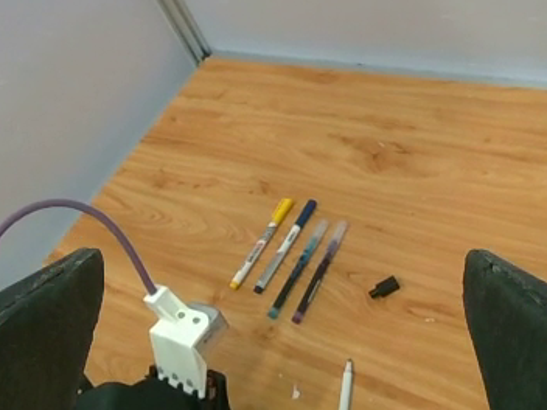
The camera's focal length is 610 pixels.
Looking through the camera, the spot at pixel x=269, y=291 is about 735 mm away.
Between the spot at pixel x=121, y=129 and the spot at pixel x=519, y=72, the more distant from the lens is the spot at pixel x=121, y=129.
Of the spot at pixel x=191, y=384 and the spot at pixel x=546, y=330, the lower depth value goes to the spot at pixel x=546, y=330.
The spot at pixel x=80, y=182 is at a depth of 1015 mm.
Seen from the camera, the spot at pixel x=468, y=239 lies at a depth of 675 mm.
